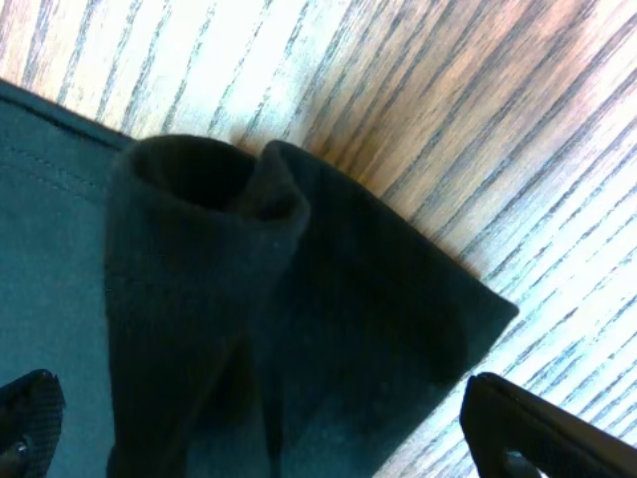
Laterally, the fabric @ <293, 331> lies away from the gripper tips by 9 mm right.
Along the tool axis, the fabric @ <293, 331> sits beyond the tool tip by 31 mm.
